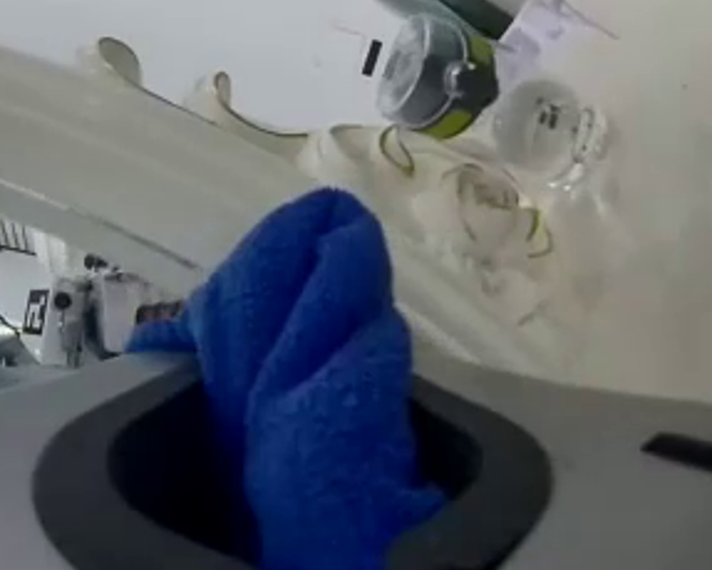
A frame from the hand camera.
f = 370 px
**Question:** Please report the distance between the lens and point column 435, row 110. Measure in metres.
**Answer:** 0.160 metres

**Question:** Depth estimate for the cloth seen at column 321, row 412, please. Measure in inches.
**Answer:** 3.0 inches

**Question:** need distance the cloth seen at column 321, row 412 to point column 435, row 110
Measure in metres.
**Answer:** 0.139 metres

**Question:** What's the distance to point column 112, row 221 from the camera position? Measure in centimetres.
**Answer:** 12.4 centimetres

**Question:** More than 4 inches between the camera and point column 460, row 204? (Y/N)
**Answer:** Y

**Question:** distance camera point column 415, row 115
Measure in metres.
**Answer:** 0.165 metres

